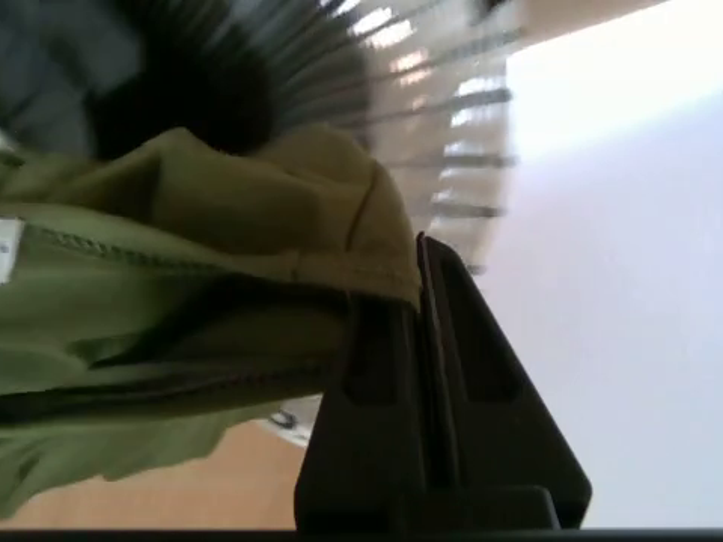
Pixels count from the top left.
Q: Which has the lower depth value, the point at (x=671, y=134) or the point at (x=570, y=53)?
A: The point at (x=671, y=134)
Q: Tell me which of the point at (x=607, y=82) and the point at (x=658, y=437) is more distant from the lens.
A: The point at (x=607, y=82)
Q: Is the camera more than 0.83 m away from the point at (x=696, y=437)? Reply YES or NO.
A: NO
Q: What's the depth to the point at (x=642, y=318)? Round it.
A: 0.59 m
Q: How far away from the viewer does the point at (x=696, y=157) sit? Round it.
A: 0.57 m
